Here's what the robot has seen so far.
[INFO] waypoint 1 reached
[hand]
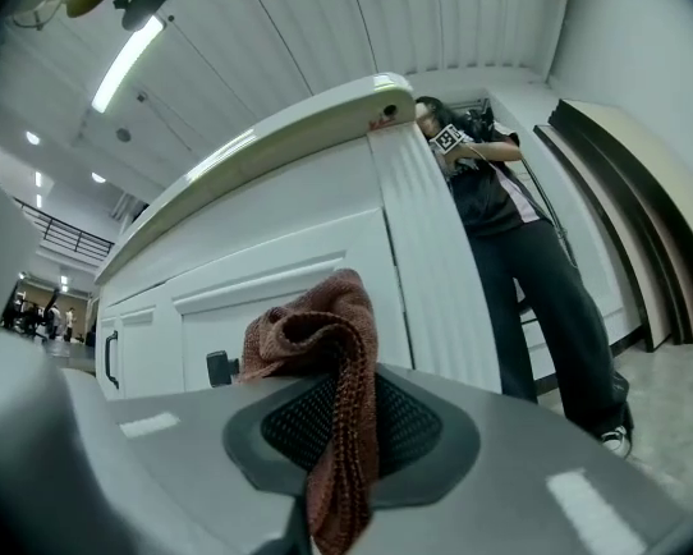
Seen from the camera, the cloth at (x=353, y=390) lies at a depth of 3.7 inches.
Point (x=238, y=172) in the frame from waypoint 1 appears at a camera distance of 7.6 inches.
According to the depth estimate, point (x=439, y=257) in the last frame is 4.6 inches from the camera.
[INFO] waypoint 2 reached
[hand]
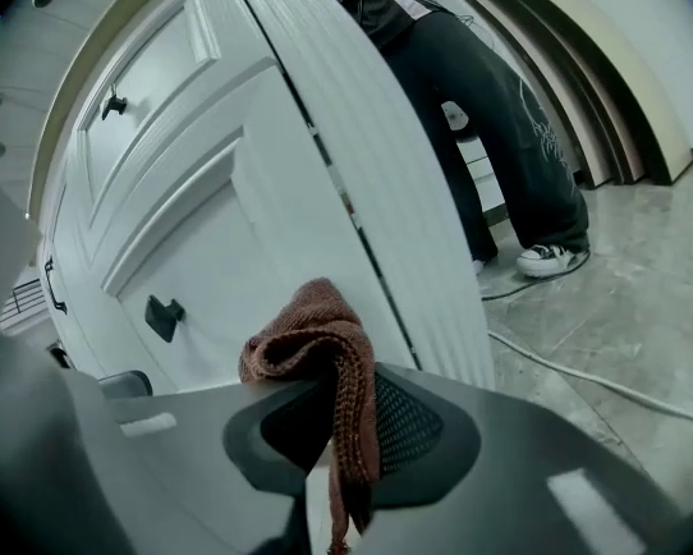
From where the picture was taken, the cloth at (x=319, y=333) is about 3.5 inches away.
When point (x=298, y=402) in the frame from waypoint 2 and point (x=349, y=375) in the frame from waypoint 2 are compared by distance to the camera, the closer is point (x=298, y=402) in the frame from waypoint 2.
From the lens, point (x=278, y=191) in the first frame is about 7.2 inches away.
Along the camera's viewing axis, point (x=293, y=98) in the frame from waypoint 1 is 63.0 inches out.
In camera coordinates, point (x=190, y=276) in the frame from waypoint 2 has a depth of 4.6 inches.
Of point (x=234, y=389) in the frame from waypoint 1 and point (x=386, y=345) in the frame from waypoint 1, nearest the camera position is point (x=234, y=389) in the frame from waypoint 1.
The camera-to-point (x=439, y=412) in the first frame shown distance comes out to 2.2 inches.
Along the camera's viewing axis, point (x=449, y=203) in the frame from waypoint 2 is 3.4 inches out.
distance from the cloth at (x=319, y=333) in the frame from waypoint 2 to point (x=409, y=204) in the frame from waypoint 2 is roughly 3.0 inches
